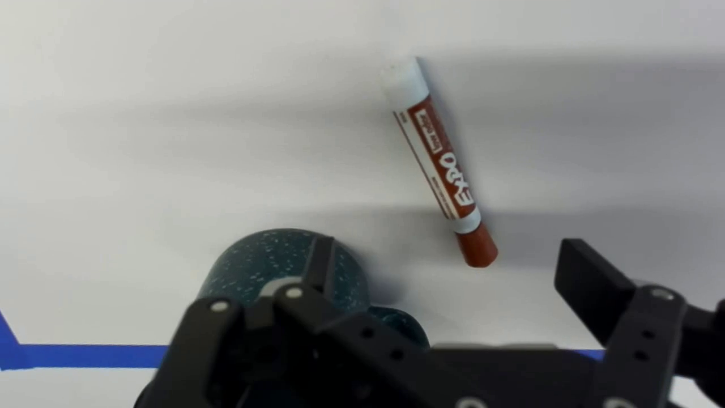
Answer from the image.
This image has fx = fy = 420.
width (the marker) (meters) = 0.017
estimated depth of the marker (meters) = 0.178
